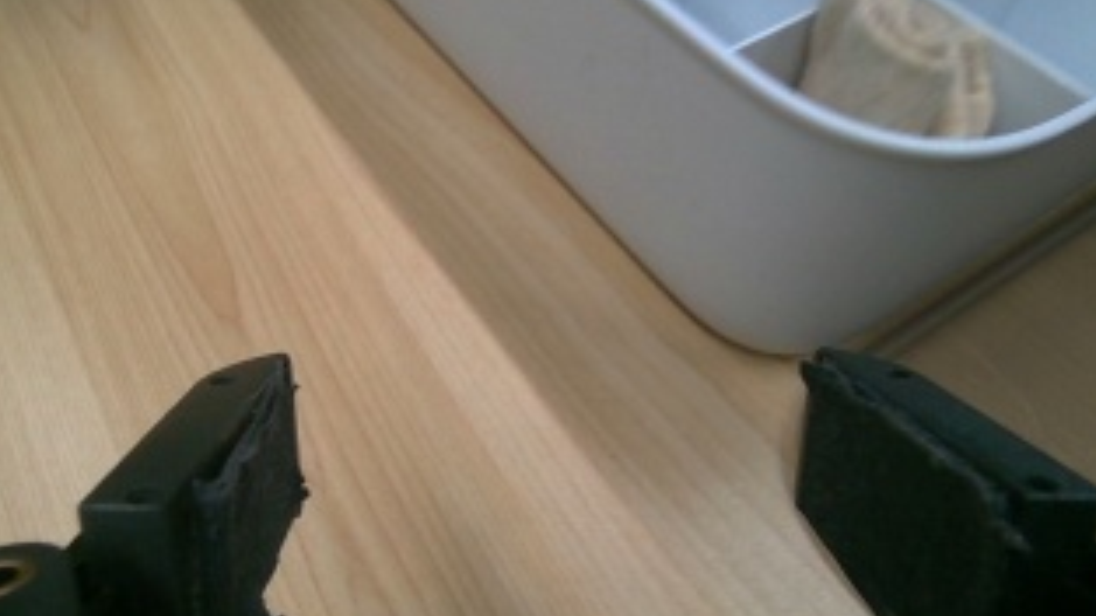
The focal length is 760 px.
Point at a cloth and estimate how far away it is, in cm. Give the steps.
Position in the image: (894, 50)
Edges: (816, 15), (996, 92)
Apparent size = sqrt((996 - 816)**2 + (92 - 15)**2) = 196 px
True size ~ 4.4 cm
Distance = focal length * true size / apparent size = 760 * 4.4 / 196 = 17.1 cm
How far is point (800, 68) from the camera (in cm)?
18.5
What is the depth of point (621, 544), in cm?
17.0
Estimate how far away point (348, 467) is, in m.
0.181
